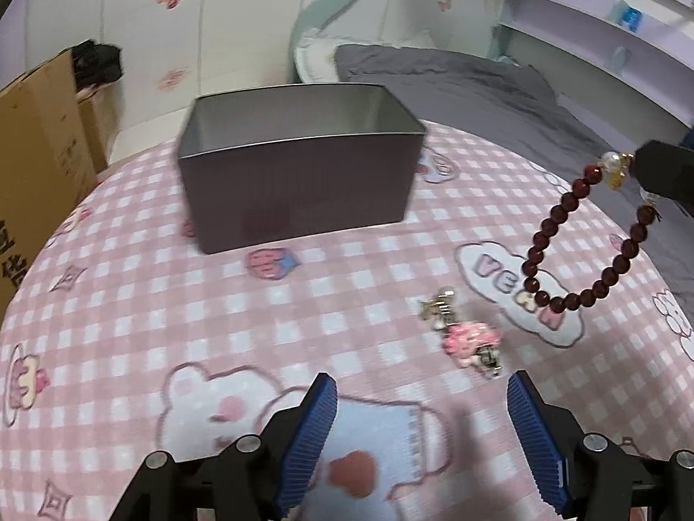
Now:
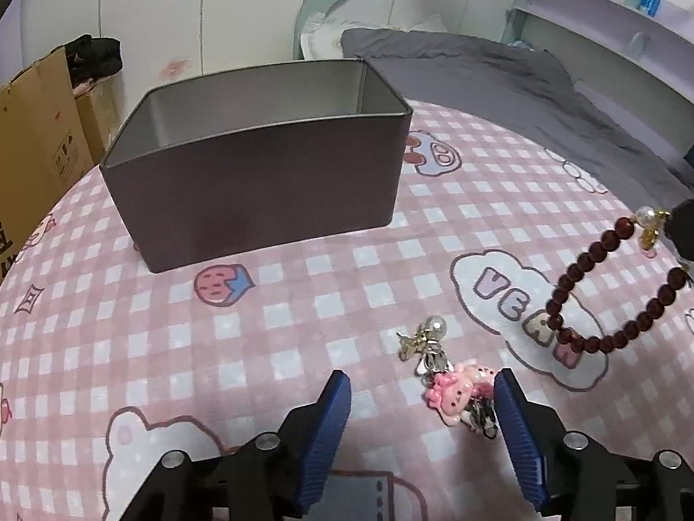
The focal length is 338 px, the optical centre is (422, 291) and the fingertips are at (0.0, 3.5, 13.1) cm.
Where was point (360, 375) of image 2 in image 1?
[391, 330]
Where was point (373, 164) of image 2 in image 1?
[390, 173]
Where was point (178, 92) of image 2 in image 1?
[221, 103]
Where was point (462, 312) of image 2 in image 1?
[465, 287]
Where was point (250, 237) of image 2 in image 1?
[290, 227]
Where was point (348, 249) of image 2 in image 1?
[374, 238]
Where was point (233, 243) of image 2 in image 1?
[277, 232]
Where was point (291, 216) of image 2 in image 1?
[323, 212]
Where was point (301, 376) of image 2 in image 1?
[347, 331]
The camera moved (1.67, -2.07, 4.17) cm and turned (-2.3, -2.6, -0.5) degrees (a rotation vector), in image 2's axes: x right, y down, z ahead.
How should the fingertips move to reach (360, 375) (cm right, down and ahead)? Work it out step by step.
Same point in image 1: (391, 330)
Lens distortion: small
With the camera's turn undone = (391, 330) rotated by (2.3, 2.6, 0.5) degrees = (406, 316)
Disparity in y = 316 - 375 = -59 px
Pixels from centre = 316 - 291 = 25 px
Depth = (focal length * move down - pixels from centre * move ahead) / disparity = (338 * (-2.07) - 25 * 4.17) / (-59) = (-699.66 - 104.25) / (-59) = -803.91 / (-59) = 13.6 cm
Right of the camera ≈ -2.6 cm
Down from the camera ≈ 3.5 cm
Offset = (right, down, depth) - fingertips = (-2.6, 3.5, 13.6) - (0.0, 3.5, 13.1) = (-2.6, 0.0, 0.5) cm
Is that point where the fingertips would close? maybe
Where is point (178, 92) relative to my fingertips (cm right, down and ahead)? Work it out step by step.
Same point in image 1: (221, 103)
Lens distortion: too large to triangulate
Estimated depth ≈ 13.5 cm
Right of the camera ≈ -14.6 cm
Down from the camera ≈ -12.0 cm
Offset = (right, down, depth) - fingertips = (-14.6, -12.0, 13.5) - (0.0, 3.5, 13.1) = (-14.6, -15.5, 0.4) cm
Is that point where the fingertips would close? no
